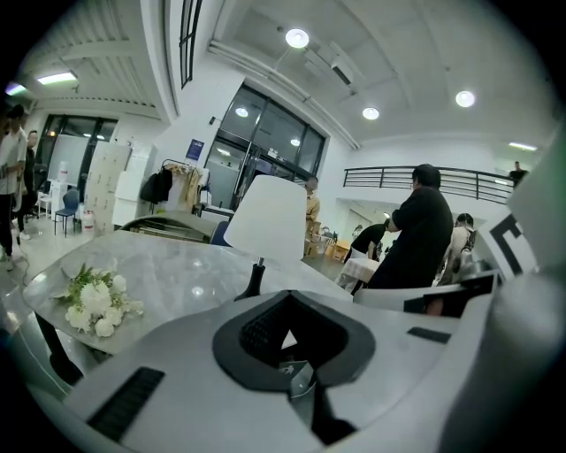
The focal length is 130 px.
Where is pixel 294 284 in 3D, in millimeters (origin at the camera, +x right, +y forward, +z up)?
(46, 577, -272)

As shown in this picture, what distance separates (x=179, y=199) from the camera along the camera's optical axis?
2459 millimetres

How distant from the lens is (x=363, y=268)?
1261 mm

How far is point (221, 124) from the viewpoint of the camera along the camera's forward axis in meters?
2.754

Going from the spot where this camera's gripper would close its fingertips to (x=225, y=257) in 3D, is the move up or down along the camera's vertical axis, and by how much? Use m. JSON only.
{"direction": "down", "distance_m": 0.117}

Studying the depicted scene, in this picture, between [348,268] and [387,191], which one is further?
[387,191]

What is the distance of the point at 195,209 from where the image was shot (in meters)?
2.668

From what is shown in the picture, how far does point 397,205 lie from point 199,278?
486.7 cm

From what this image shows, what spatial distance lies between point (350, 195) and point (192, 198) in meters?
4.844

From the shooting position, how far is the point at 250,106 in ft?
10.019

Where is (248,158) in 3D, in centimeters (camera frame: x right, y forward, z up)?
(-99.0, 333.0, 178.0)

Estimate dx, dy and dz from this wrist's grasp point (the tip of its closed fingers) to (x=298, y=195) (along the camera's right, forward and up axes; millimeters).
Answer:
(24, 196, 120)

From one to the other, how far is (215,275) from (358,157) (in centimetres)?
593.4

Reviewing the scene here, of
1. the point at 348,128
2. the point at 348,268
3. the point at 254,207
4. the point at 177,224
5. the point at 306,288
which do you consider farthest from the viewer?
the point at 348,128

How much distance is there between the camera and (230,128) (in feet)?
9.600

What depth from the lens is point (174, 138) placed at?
6.980 ft

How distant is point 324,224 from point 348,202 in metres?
1.449

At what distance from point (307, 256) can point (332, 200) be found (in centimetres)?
231.6

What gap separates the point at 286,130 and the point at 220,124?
2.054 metres

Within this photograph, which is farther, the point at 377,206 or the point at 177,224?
the point at 377,206

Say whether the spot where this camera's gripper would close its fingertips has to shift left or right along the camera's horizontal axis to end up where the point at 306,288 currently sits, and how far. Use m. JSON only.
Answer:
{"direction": "right", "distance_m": 0.088}

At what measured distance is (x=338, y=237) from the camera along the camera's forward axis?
510.9 centimetres

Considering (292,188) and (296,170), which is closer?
(292,188)

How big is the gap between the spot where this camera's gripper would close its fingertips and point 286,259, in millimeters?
172

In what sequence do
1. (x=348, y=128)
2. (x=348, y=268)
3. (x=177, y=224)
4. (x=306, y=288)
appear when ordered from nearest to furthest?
(x=306, y=288) < (x=348, y=268) < (x=177, y=224) < (x=348, y=128)

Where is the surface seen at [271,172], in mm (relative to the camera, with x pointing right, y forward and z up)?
(-405, 3795, 1531)

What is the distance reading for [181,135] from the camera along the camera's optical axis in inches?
86.71
